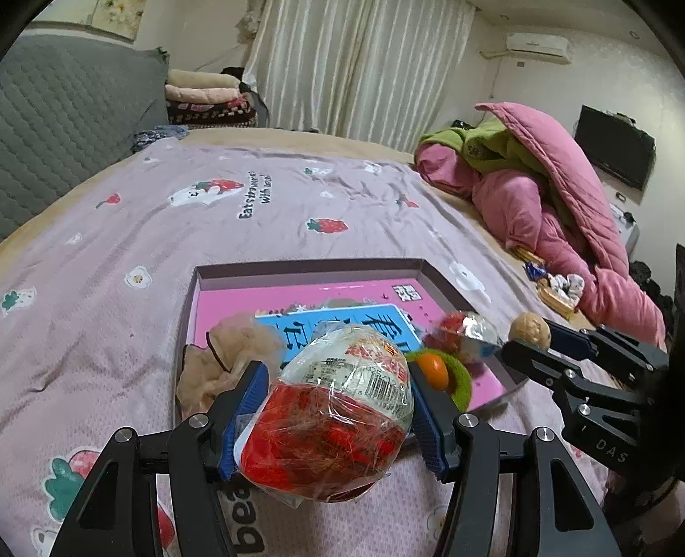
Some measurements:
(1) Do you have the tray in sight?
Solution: yes
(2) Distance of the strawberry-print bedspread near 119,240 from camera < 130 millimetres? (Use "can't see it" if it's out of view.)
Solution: no
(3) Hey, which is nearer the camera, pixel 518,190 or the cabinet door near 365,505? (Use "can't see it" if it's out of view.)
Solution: can't see it
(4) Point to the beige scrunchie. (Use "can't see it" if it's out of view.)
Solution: 230,360
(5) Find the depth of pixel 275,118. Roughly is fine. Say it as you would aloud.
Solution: two thousand two hundred seventy-one millimetres
